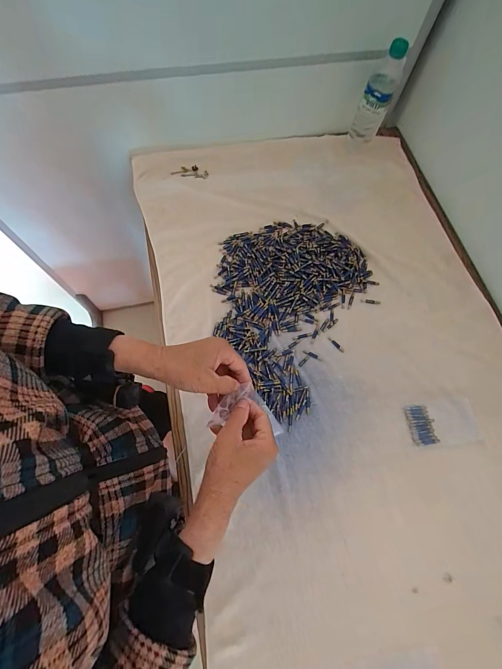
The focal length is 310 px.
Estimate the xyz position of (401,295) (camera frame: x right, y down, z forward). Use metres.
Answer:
(0.319, -0.082, 0.652)

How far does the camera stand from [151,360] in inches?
12.79

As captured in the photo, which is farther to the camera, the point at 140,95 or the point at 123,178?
the point at 123,178

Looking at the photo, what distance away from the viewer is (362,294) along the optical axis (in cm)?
64.3

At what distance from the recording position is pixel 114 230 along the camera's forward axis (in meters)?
1.033

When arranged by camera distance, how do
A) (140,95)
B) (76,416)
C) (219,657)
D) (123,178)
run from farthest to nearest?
(123,178)
(140,95)
(219,657)
(76,416)

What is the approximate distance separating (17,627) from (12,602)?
0.034 feet

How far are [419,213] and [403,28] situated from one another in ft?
1.196

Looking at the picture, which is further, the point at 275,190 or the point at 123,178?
the point at 123,178

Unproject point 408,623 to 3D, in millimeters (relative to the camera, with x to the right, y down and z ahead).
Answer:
(229, 420, 447)

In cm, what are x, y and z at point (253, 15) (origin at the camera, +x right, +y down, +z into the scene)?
(0.4, -49.8, 48.0)

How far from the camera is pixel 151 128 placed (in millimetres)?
730

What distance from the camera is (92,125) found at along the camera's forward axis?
27.40 inches

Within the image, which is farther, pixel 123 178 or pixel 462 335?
pixel 123 178

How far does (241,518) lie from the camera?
0.490 m

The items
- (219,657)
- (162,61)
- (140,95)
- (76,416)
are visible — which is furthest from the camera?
(140,95)

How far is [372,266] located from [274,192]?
28.7cm

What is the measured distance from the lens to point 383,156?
29.93 inches

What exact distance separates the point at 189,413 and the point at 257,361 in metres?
0.152

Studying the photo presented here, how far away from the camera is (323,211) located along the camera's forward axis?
0.704m

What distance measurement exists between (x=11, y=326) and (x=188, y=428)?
1.044ft

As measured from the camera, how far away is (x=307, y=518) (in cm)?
49.2

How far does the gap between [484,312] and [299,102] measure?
0.634 meters
